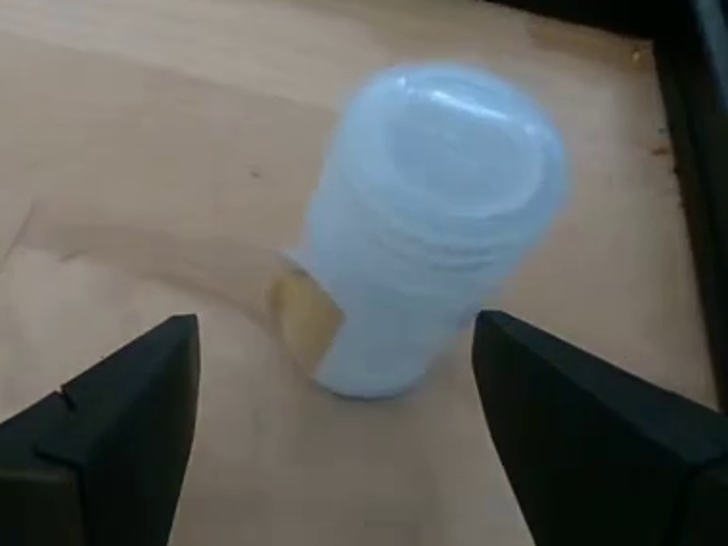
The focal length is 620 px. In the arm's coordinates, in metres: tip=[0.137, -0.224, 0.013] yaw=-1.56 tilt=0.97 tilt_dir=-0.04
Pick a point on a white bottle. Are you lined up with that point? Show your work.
White bottle: pixel (422, 228)
Going straight down, the gripper lands at: (337, 337)
Offset right in the picture ~ 0.005 m
Offset up in the picture ~ -0.003 m
Picture right, in the arm's axes = (cos(yaw), sin(yaw)) = (cos(-1.56), sin(-1.56)) = (0.011, -1.000)
Picture up, in the arm's axes = (-sin(yaw), cos(yaw)) = (1.000, 0.011)
Move = offset right * picture right + offset up * picture up = 0.005 * (0.011, -1.000) + (-0.003) * (1.000, 0.011) = (-0.003, -0.005) m
Goal = tip + move = (0.137, -0.224) + (-0.003, -0.005) = (0.134, -0.229) m
Distance to move = sqrt((-0.003)**2 + (-0.005)**2) = 0.006 m
Lined up (within 0.02 m)? 0.006 < 0.02, so yes
